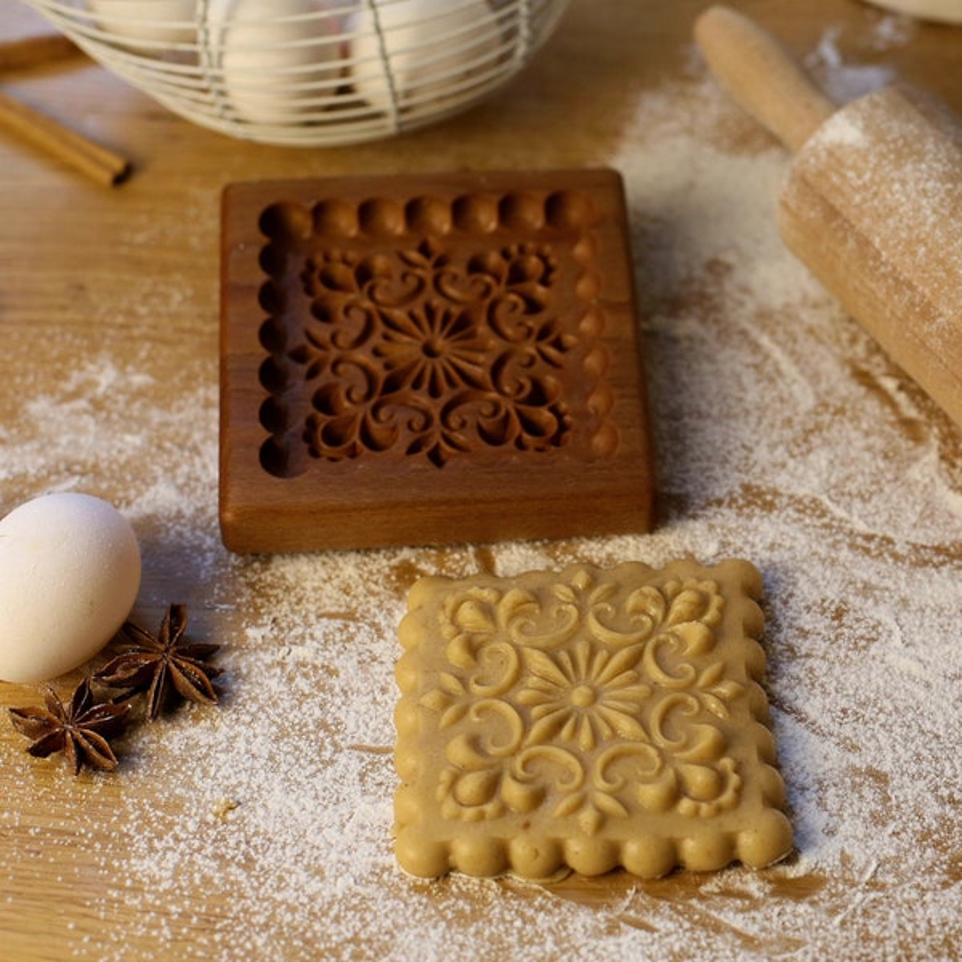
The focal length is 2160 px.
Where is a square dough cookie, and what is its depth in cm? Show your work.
Pixel: (587, 723)
Edges: (398, 730), (767, 717)
Span in pixels = √((767 − 398)² + (730 − 717)²) = 369 px
Physical span ≈ 9.2 cm
Depth = focal length × physical span ÷ span in pixels = 2160 × 9.2 ÷ 369 = 53.9 cm
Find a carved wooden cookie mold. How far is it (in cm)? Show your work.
Pixel: (430, 361)
Edges: (222, 371), (635, 351)
Span in pixels = √((635 − 222)² + (371 − 351)²) = 413 px
Physical span ≈ 11.6 cm
Depth = focal length × physical span ÷ span in pixels = 2160 × 11.6 ÷ 413 = 60.7 cm
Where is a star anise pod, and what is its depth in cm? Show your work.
Pixel: (162, 664)
Edges: (95, 675), (218, 669)
Span in pixels = √((218 − 95)² + (675 − 669)²) = 123 px
Physical span ≈ 3.2 cm
Depth = focal length × physical span ÷ span in pixels = 2160 × 3.2 ÷ 123 = 56.2 cm
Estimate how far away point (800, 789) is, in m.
0.54
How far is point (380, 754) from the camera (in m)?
0.55
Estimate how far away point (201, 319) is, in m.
0.65
